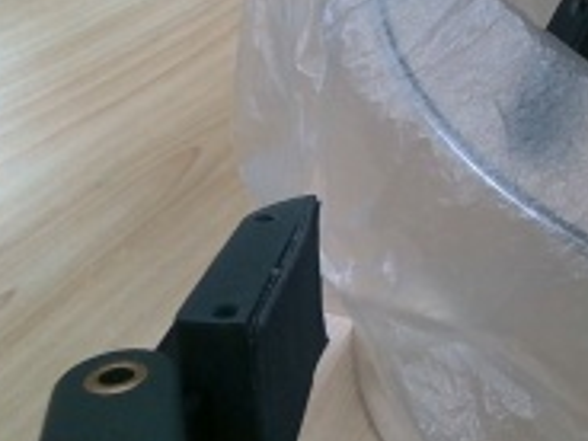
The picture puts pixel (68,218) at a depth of 30.5cm.
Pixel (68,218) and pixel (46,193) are 1.8cm apart.
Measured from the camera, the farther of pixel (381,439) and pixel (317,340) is pixel (381,439).
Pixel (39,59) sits 36.7cm from the camera.
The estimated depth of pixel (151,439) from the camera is 6.5cm.
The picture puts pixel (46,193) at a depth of 31.4cm.
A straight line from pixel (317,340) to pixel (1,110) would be 28.2cm long.
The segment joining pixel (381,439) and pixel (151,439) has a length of 19.5cm.
